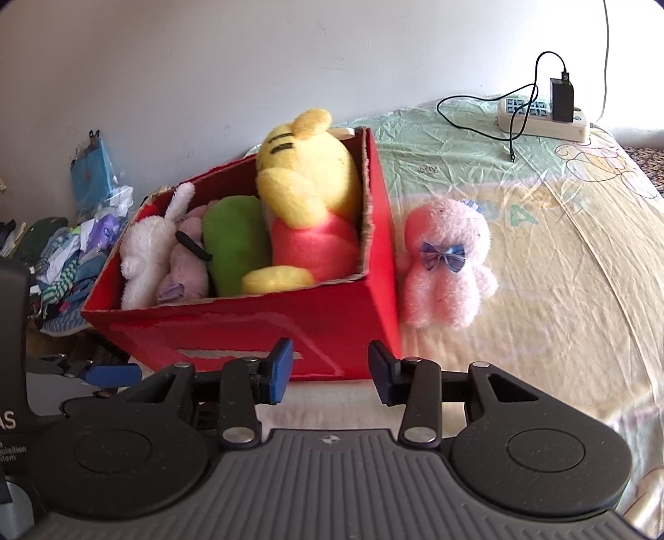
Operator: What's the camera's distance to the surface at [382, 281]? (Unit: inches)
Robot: 7.6
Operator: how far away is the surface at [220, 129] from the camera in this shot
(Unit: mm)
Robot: 655
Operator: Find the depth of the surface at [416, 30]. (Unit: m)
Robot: 0.437
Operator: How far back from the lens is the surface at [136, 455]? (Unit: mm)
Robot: 43
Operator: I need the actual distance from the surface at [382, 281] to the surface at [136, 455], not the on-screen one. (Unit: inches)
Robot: 6.6
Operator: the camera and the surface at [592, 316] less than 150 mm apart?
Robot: No.
